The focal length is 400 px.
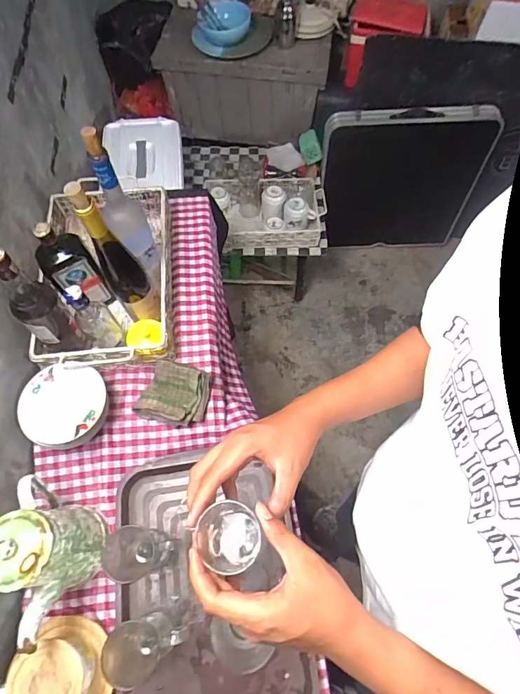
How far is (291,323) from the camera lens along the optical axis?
5.838 feet

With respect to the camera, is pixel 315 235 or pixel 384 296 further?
pixel 384 296

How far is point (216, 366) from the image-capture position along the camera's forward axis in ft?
2.74

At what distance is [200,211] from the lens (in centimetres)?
102.4

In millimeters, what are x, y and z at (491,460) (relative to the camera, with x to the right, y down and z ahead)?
(155, 76, 270)

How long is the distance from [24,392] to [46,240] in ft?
0.90

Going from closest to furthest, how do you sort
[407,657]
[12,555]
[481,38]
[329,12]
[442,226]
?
[407,657], [12,555], [481,38], [329,12], [442,226]

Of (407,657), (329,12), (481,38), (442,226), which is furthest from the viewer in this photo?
(442,226)

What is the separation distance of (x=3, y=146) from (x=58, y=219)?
19.3 cm

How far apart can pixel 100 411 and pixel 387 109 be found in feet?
4.60

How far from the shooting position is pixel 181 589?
2.301ft

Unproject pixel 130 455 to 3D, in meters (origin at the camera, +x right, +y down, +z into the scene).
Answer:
(-0.247, 0.206, 0.765)

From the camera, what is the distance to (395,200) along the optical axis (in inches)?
71.68

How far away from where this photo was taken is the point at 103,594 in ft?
2.25

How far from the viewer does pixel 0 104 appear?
2.611 ft

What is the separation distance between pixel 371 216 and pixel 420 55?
0.66 m

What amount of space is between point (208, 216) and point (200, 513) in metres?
0.83

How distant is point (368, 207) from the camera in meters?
1.84

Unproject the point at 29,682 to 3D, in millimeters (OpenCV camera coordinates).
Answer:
(-312, 455, 546)

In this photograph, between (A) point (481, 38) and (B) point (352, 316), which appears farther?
(B) point (352, 316)

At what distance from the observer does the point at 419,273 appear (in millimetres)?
1880

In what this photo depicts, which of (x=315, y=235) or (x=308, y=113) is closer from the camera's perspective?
(x=315, y=235)

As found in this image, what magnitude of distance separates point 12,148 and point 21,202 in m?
0.11
